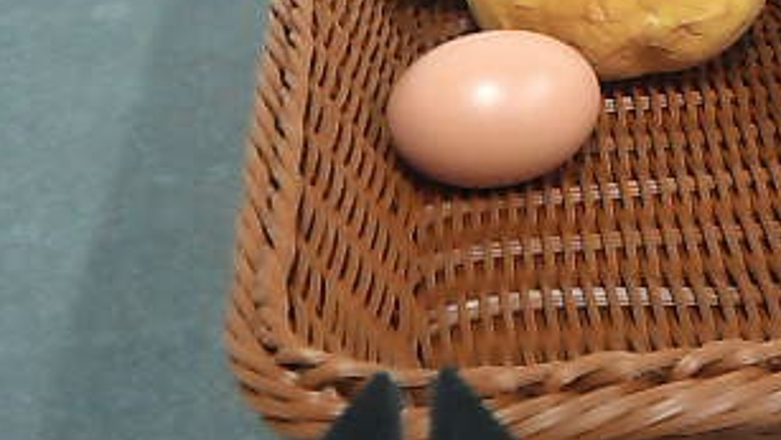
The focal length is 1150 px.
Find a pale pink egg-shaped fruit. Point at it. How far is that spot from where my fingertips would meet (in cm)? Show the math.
Where the fingertips would meet: pixel (425, 406), depth ≈ 12.3 cm
Pale pink egg-shaped fruit: pixel (489, 108), depth ≈ 30.7 cm
Ahead = object depth - fingertip depth = 30.7 - 12.3 = 18.4 cm
Right of the fingertips ≈ 1.9 cm
Down from the fingertips ≈ -3.5 cm
Total distance = sqrt(ahead^2 + right^2 + down^2) = sqrt(18.4^2 + 1.9^2 + (-3.5)^2) = 18.8 cm
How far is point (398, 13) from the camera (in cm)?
41.0
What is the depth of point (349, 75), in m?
0.329
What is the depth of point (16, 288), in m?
0.331
